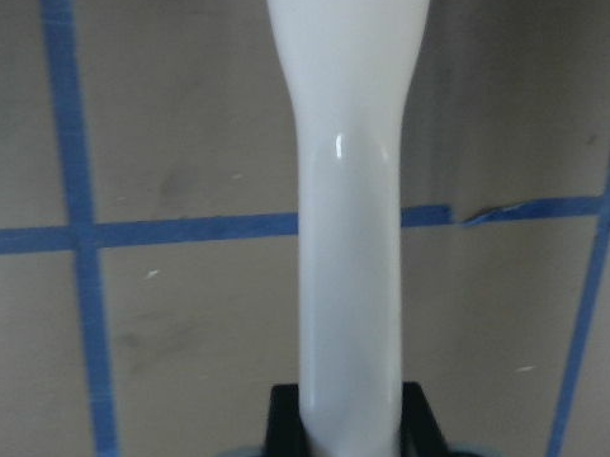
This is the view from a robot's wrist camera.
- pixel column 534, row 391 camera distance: 318mm.
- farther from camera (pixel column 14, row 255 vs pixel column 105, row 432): Pixel column 105, row 432.
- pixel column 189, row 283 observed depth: 239mm.
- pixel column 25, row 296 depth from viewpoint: 223mm.
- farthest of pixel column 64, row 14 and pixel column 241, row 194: Pixel column 241, row 194.
